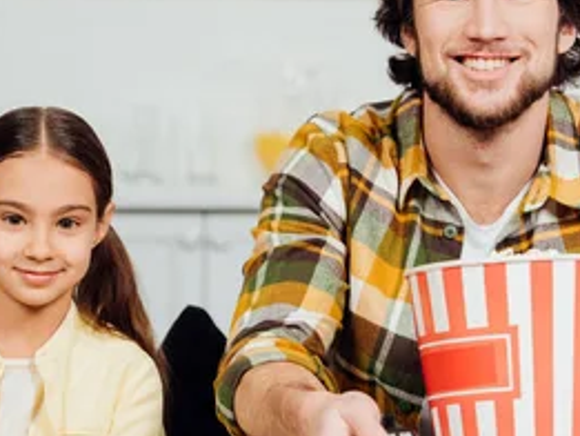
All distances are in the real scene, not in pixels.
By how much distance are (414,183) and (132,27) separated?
2.68 m

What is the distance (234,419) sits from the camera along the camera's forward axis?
1.85 metres

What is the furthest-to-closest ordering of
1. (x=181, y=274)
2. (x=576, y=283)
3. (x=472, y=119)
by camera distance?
(x=181, y=274), (x=472, y=119), (x=576, y=283)

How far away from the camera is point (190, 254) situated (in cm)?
408

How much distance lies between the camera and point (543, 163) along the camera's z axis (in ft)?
6.74

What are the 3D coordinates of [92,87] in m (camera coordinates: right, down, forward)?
(-0.50, -0.33, 4.61)

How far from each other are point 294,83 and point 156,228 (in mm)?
724

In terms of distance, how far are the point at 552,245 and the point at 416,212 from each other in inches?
5.9

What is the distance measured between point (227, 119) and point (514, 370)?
128 inches

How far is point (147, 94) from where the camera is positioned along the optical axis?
4634mm

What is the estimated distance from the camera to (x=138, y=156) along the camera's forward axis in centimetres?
449

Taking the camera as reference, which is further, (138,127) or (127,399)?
(138,127)

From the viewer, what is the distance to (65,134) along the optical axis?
2.12 metres

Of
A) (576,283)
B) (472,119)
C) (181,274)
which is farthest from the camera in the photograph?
(181,274)

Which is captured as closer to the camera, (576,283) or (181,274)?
(576,283)

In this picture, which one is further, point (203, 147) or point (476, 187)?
point (203, 147)

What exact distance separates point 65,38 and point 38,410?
2.66 metres

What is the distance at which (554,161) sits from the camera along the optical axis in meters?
2.03

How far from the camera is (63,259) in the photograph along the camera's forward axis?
2064 millimetres

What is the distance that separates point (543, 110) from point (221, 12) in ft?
8.75

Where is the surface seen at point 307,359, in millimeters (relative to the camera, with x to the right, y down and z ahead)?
(18, 142, 1856)

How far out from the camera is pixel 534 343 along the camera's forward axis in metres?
1.43

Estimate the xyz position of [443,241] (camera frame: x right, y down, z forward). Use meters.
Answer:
(0.17, 0.03, 2.02)
